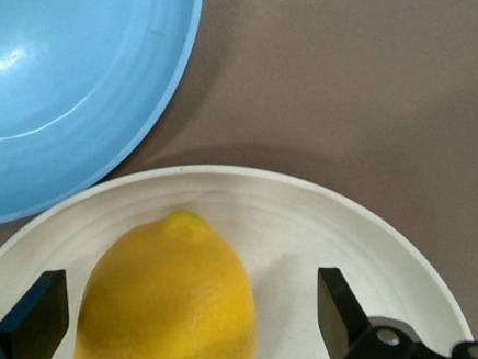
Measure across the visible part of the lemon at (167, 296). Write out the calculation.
Physical size ≈ 5.9 cm
Edge pixels: (83, 296), (253, 296)
Size in the image = 253 − 83 = 170 px
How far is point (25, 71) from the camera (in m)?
0.176
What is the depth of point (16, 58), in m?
0.175
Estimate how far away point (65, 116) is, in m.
0.176
